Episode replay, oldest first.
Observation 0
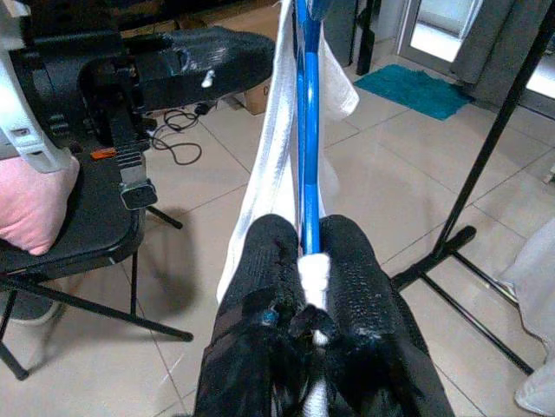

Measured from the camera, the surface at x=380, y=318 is 6 cm away.
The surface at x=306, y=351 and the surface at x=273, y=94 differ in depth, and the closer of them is the surface at x=306, y=351.
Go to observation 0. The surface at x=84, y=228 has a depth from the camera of 73 cm.
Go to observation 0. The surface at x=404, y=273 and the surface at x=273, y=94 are 96 cm apart.
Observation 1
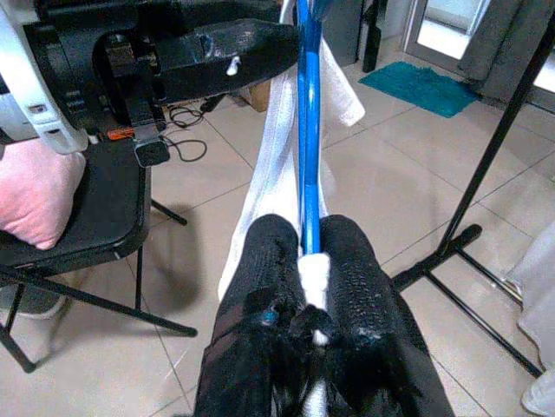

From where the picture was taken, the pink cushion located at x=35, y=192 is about 65 cm away.
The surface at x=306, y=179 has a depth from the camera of 10 cm.
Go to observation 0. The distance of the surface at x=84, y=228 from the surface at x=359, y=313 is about 79 cm.
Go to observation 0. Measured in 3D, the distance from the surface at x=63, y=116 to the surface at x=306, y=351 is 13 cm.
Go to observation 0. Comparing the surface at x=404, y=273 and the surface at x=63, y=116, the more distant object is the surface at x=404, y=273.
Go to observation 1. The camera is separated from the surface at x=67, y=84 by 13 cm.
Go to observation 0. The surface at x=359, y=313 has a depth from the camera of 6 cm.
